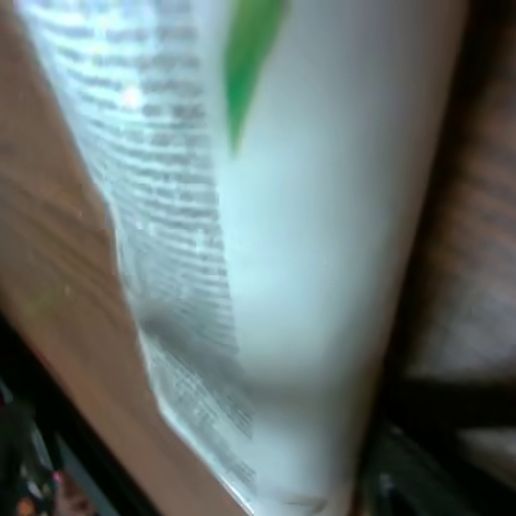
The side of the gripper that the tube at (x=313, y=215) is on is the right.
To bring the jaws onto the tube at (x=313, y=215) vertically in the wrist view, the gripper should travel 5.1 cm up.
